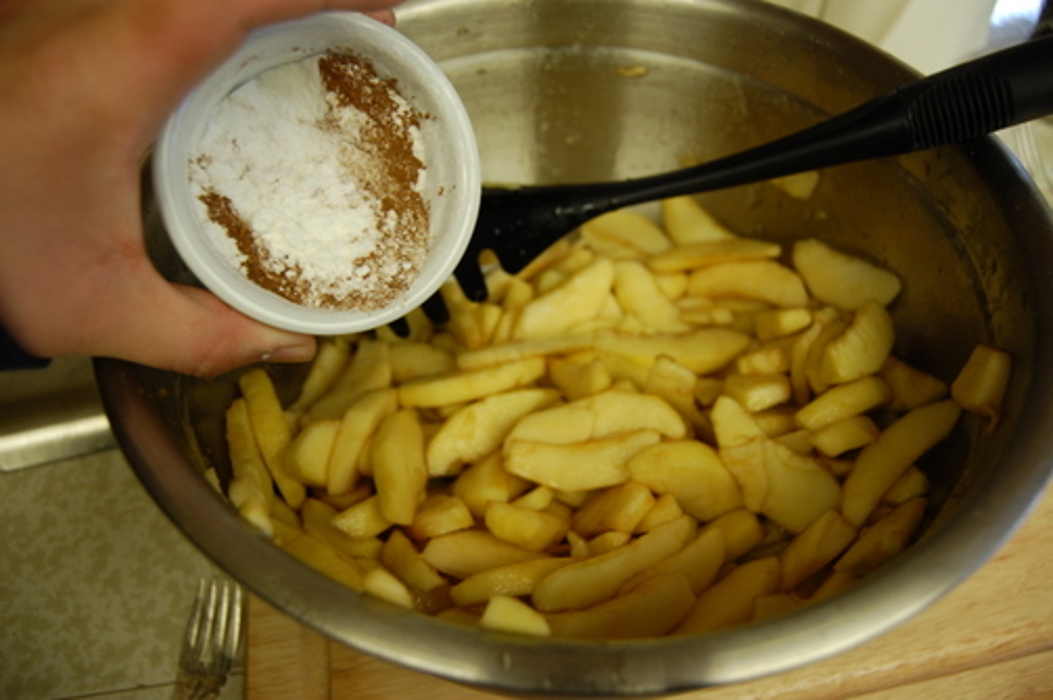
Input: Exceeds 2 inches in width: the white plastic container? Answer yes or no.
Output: yes
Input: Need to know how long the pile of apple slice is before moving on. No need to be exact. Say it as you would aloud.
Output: ten inches
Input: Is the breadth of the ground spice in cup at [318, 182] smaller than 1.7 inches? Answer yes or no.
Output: no
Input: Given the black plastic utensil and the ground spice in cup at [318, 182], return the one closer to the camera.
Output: the ground spice in cup
